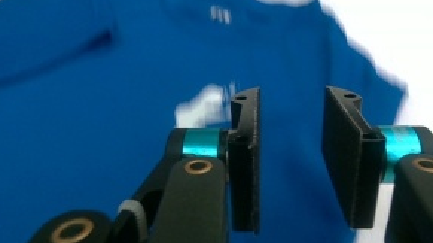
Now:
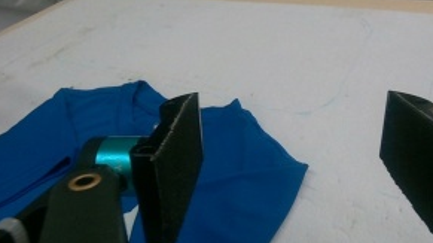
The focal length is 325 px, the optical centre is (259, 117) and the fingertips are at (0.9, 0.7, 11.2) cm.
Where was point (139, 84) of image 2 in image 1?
out of view
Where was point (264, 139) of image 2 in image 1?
[353, 52]
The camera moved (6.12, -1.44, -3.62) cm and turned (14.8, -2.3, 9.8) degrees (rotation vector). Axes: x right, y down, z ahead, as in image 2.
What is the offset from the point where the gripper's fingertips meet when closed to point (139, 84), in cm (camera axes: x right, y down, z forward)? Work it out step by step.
Same point in image 1: out of view, so can't triangulate
Estimated depth ≈ 33.7 cm
Right of the camera ≈ -12.6 cm
Down from the camera ≈ -3.4 cm
From the fingertips = (right, down, depth) − fingertips = (-12.6, -3.4, 33.7) − (0.9, 0.7, 11.2) = (-13.5, -4.1, 22.5) cm
Is that point where the fingertips would close? no
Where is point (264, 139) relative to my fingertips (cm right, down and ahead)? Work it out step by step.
Same point in image 1: (353, 52)
Lens distortion: small
Without the rotation = (353, 52) rotated by (-14.8, 2.3, -9.8) degrees = (360, 120)
Disparity in x = 360 − 264 = 96 px
Pixels from centre = 360 − 259 = 101 px
Depth = (focal length × move right − pixels from centre × move ahead) ÷ disparity = (325 × 6.12 − 101 × (-3.62)) ÷ 96 = (1989 − (-365.62)) ÷ 96 = 2354.62 ÷ 96 = 24.5 cm
Right of the camera = (x − centre x) × depth ÷ focal length = (264 − 259) × 24.5 ÷ 325 = 0.4 cm
Down from the camera = (y − centre y) × depth ÷ focal length = (139 − 117) × 24.5 ÷ 325 = 1.7 cm
From the fingertips = (right, down, depth) − fingertips = (0.4, 1.7, 24.5) − (0.9, 0.7, 11.2) = (-0.5, 1.0, 13.3) cm
Is that point where the fingertips would close? no
